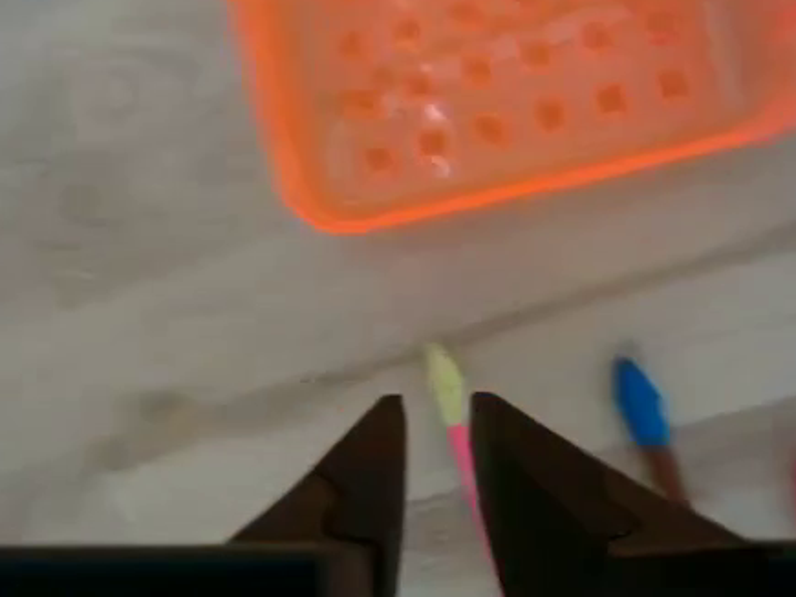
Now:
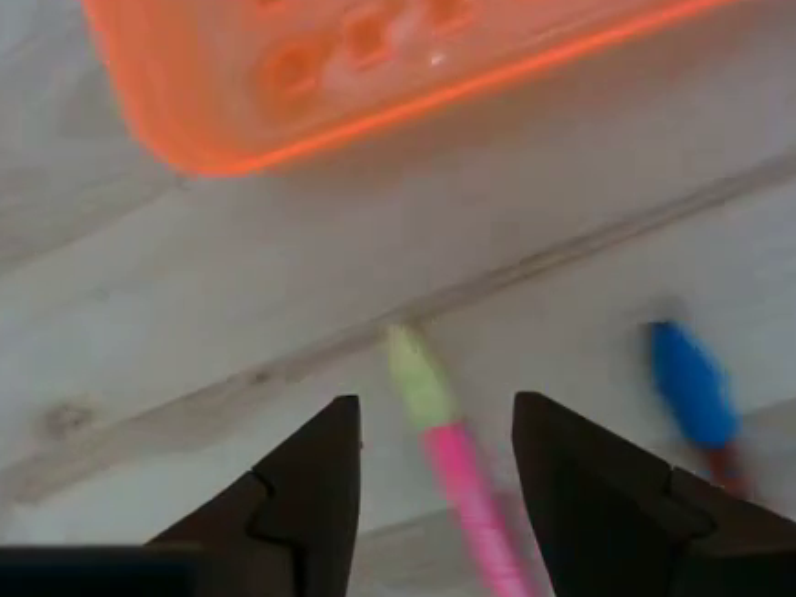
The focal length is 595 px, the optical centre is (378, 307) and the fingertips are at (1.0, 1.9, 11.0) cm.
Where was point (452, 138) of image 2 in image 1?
[488, 220]
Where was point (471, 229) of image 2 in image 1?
[494, 283]
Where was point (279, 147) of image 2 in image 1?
[372, 215]
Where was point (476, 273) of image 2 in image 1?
[495, 314]
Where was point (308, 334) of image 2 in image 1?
[366, 348]
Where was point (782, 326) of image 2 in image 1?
[703, 366]
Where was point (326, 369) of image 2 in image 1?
[376, 374]
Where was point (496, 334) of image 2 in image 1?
[506, 358]
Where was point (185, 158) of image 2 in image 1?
[310, 215]
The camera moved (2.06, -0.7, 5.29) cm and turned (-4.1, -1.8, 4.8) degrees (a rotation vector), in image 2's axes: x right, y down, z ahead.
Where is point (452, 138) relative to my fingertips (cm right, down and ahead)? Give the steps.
Match in image 1: (488, 220)
Lens distortion: small
With the camera's turn undone = (488, 220) rotated by (4.1, 1.8, -4.8) degrees = (499, 165)
Shift in x = 499 - 452 = 47 px
Pixels from centre = 499 - 378 = 121 px
Depth = (focal length × move right - pixels from centre × move ahead) / shift = (595 × 2.06 - 121 × 5.29) / 47 = (1225.7 - 640.09) / 47 = 585.61 / 47 = 12.5 cm
Right of the camera = (x - centre x) × depth / focal length = (452 - 378) × 12.5 / 595 = 1.6 cm
Down from the camera = (y - centre y) × depth / focal length = (138 - 307) × 12.5 / 595 = -3.6 cm
From the fingertips = (right, down, depth) - fingertips = (1.6, -3.6, 12.5) - (1.0, 1.9, 11.0) = (0.6, -5.5, 1.5) cm
Between the fingers? no
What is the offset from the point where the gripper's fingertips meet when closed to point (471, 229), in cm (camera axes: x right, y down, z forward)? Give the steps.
Match in image 1: (494, 283)
Lens distortion: small
With the camera's turn undone = (494, 283) rotated by (4.1, 1.8, -4.8) degrees = (510, 229)
Shift in x = 510 - 471 = 39 px
Pixels from centre = 510 - 378 = 132 px
Depth = (focal length × move right - pixels from centre × move ahead) / shift = (595 × 2.06 - 132 × 5.29) / 39 = (1225.7 - 698.28) / 39 = 527.42 / 39 = 13.5 cm
Right of the camera = (x - centre x) × depth / focal length = (471 - 378) × 13.5 / 595 = 2.1 cm
Down from the camera = (y - centre y) × depth / focal length = (229 - 307) × 13.5 / 595 = -1.8 cm
From the fingertips = (right, down, depth) - fingertips = (2.1, -1.8, 13.5) - (1.0, 1.9, 11.0) = (1.1, -3.7, 2.5) cm
Between the fingers? no
